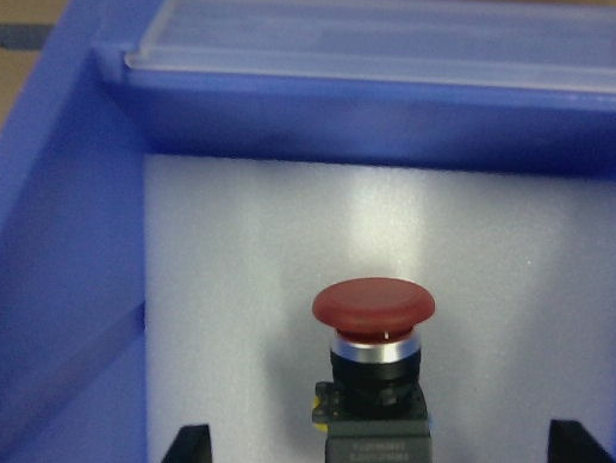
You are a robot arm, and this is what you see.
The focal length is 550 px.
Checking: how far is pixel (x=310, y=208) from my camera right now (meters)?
About 0.191 meters from the camera.
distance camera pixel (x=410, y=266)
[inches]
I'd say 7.5 inches.
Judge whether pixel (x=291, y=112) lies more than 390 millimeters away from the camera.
no
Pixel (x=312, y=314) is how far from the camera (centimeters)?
About 19.7 centimeters.
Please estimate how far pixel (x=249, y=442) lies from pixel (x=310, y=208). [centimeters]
Estimated: 9.0 centimeters.
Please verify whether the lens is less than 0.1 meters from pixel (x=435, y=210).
no
